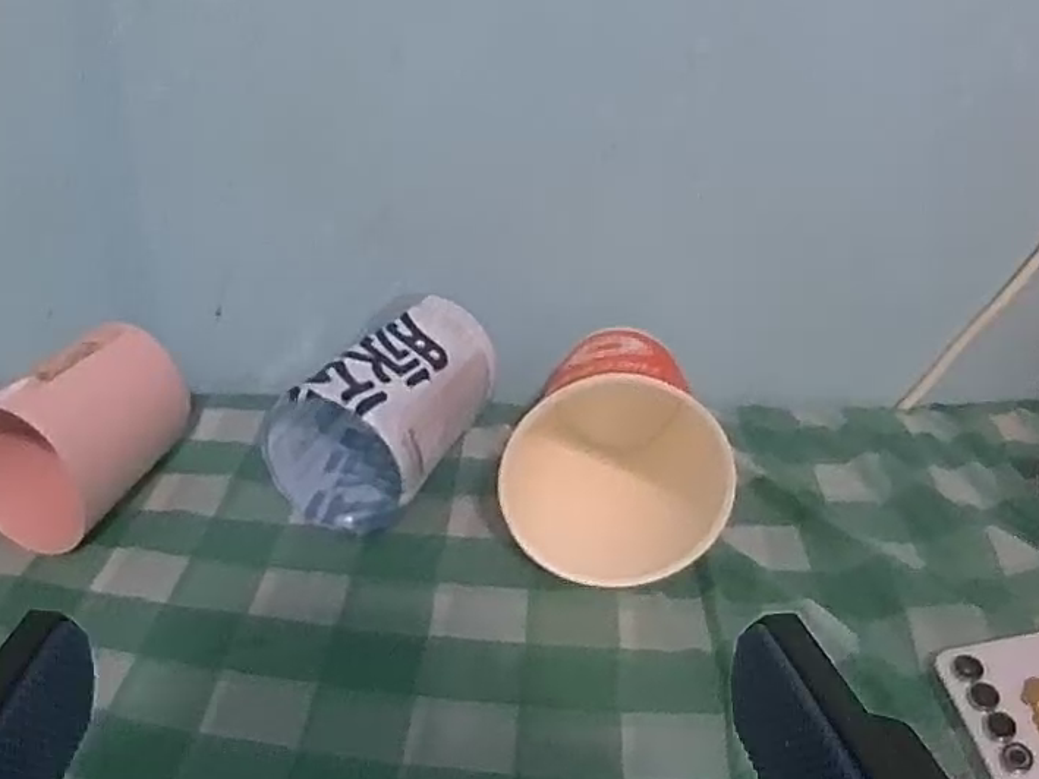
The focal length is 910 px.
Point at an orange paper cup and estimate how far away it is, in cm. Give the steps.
Pixel: (617, 472)
Edges: (514, 535), (703, 407)
Span in pixels = sqrt((703 - 514)^2 + (535 - 407)^2) = 228 px
Physical span: about 8.7 cm
Distance from the camera = focal length * physical span / span in pixels = 910 * 8.7 / 228 = 34.7 cm
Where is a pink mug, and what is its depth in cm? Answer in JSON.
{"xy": [97, 406], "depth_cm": 36.3}
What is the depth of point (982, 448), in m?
0.395
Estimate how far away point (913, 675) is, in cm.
27.8
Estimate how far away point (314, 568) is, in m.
0.358
